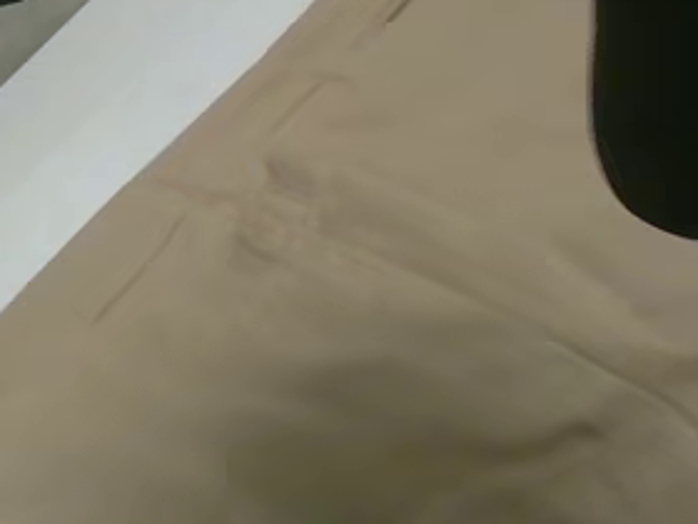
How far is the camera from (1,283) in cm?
46.9

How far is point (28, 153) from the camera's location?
1.876ft

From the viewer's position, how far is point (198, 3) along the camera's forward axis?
0.60 metres

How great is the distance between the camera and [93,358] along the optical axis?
0.38 metres

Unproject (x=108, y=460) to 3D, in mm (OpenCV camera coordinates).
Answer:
(-82, 67, 335)

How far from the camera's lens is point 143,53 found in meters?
0.59

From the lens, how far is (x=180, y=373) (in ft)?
1.14

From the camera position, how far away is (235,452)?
0.31m

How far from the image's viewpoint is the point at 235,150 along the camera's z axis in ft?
1.43

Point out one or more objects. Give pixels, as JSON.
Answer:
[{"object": "shorts", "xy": [430, 393]}]

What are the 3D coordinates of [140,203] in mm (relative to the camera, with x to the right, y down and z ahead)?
(-97, -27, 447)
